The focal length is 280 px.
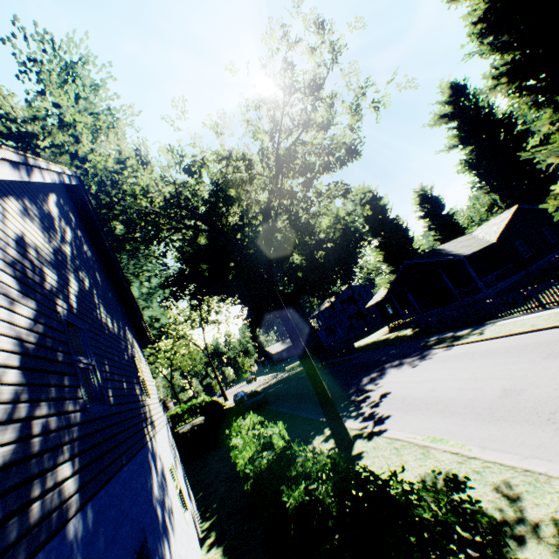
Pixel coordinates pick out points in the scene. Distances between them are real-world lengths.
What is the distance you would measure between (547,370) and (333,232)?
104 feet

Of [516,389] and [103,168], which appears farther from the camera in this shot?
[516,389]

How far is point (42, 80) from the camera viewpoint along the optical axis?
15.9m

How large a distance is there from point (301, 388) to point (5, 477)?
90.0ft

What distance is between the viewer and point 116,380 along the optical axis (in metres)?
6.03

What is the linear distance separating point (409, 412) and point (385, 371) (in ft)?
26.0

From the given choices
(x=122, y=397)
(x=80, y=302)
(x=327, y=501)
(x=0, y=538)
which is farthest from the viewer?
(x=122, y=397)

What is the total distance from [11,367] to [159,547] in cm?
437

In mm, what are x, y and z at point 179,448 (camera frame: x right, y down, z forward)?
(-7380, 12472, 20625)

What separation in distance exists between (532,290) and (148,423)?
1911 cm

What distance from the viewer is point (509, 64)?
40.0 feet

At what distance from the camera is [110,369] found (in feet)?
19.3

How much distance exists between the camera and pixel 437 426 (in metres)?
8.59

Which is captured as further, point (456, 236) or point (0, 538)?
point (456, 236)

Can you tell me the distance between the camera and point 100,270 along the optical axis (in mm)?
8961

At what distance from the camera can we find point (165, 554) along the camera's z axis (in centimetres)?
498

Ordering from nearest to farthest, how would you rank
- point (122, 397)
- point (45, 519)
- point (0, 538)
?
point (0, 538) < point (45, 519) < point (122, 397)

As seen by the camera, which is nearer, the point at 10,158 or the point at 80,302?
the point at 10,158

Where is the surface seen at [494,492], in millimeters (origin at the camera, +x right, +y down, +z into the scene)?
(3972, 3924, 5156)

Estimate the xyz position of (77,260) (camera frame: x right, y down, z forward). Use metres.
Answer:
(-4.71, -0.44, 6.51)

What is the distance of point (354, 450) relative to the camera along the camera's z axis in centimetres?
940

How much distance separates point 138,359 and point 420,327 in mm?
26843

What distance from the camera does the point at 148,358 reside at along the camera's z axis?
797 inches
